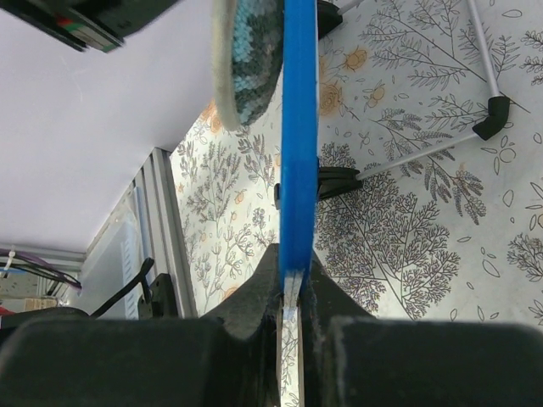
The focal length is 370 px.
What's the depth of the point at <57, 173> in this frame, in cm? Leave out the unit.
55
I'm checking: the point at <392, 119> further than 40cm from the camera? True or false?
false
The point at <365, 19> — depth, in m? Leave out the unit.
0.30
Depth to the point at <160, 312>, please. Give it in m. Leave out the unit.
0.41
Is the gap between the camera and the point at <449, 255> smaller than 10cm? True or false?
false
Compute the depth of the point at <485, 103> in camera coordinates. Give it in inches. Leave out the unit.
8
